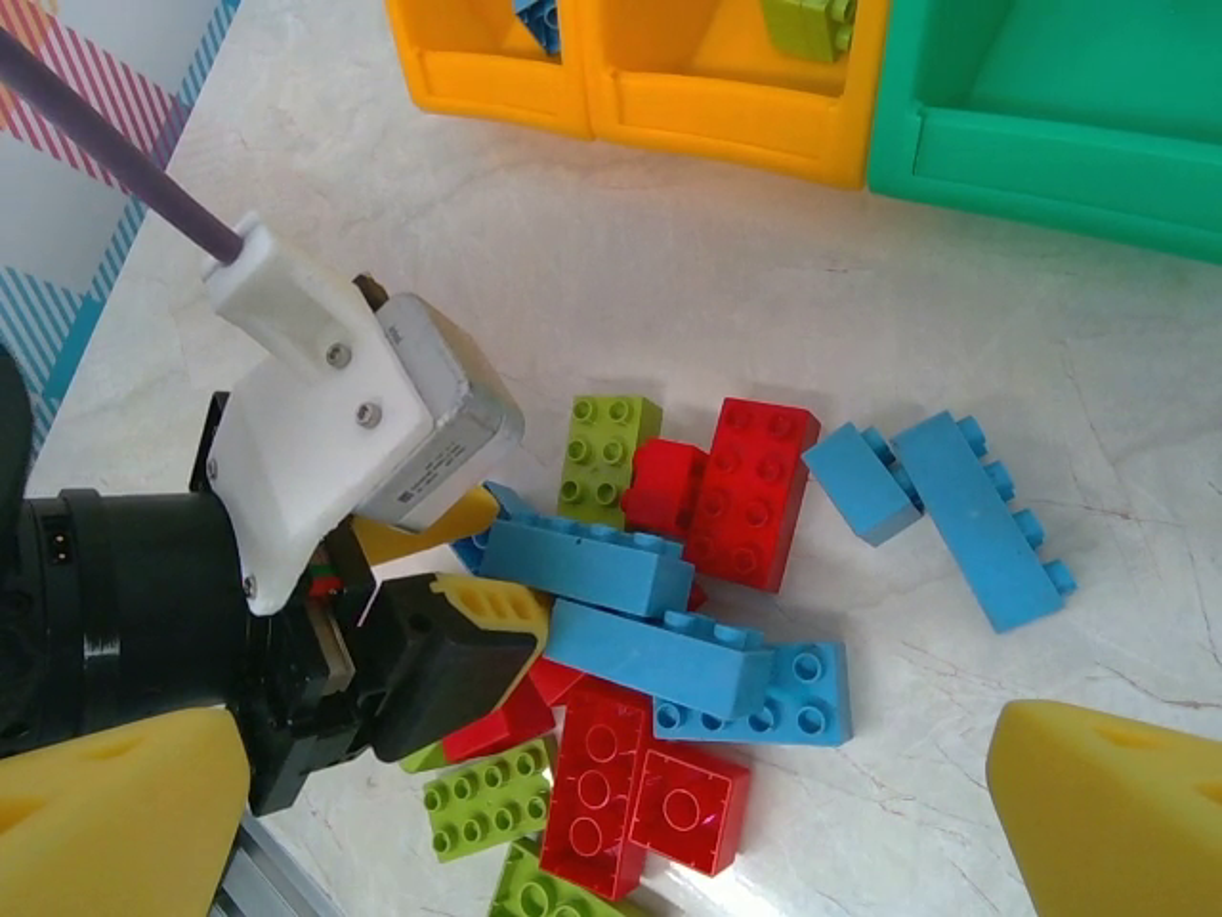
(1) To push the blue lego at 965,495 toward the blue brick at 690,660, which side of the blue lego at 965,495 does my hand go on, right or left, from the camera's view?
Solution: Right
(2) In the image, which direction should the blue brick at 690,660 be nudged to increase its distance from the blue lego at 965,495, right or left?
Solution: Left
